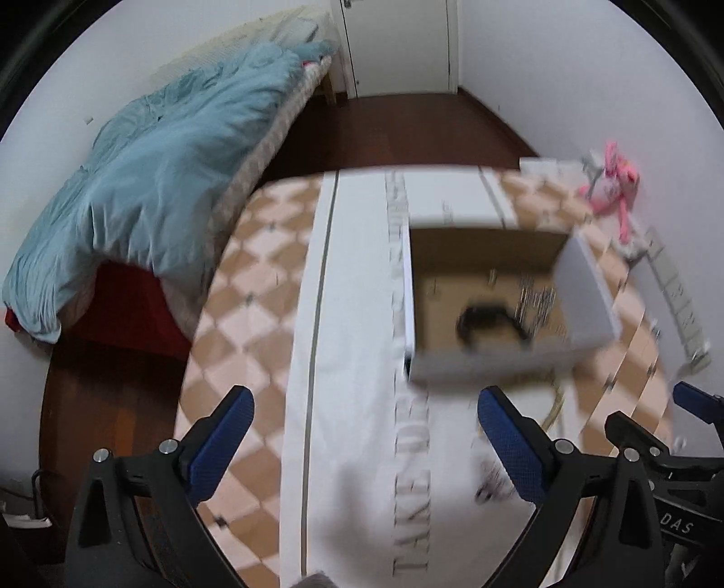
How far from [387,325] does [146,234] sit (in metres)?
0.34

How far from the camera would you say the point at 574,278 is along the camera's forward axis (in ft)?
0.71

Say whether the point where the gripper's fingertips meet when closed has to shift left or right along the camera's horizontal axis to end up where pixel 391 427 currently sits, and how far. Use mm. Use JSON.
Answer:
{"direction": "right", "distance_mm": 23}

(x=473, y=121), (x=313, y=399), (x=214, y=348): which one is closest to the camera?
(x=313, y=399)

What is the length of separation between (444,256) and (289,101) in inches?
34.90

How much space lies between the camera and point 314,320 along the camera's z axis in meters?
0.27

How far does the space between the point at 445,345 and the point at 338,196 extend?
259 millimetres

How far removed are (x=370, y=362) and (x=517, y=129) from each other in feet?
5.39

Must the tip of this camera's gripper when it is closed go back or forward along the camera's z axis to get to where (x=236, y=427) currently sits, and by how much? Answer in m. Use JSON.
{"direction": "back", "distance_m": 0.044}

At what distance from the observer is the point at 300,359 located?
0.25 m

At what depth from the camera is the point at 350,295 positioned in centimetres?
28.5

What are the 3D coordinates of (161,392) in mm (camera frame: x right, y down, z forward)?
(-666, 282, 705)

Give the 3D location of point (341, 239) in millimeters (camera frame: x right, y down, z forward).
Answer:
(-27, -83, 329)

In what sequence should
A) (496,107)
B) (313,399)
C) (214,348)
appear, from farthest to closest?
(496,107)
(214,348)
(313,399)

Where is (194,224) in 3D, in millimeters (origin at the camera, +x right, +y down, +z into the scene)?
(-238, -117, 325)

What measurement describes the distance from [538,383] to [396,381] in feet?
0.44

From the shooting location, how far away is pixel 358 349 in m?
0.25

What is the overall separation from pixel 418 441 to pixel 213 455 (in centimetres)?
17.5

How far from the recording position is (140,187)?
0.888ft

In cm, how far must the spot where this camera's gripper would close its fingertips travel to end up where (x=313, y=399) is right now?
12.1

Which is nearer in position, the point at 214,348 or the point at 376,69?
the point at 214,348

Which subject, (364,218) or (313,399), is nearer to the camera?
(313,399)

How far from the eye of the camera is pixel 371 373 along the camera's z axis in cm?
24.0

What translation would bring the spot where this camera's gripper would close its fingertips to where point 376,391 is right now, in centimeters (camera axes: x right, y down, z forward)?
(1.1, 3.8, 10.0)

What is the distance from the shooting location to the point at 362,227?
335 millimetres

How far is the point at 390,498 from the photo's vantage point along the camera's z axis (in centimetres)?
18.2
